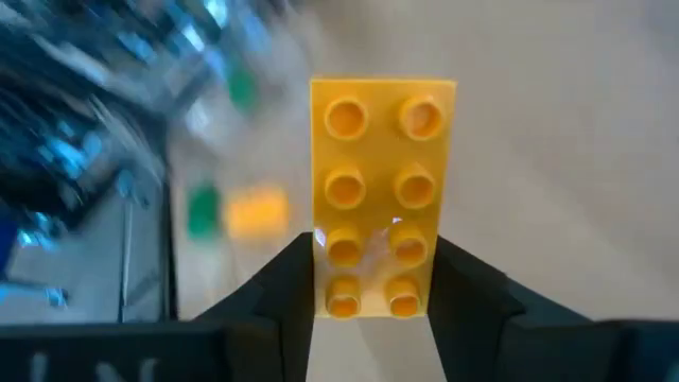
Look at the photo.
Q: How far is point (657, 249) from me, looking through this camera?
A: It's 5.6 inches away.
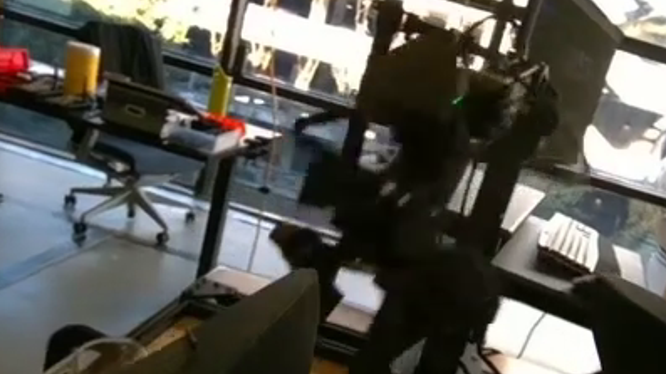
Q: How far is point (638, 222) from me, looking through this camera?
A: It's 127.6 inches away.
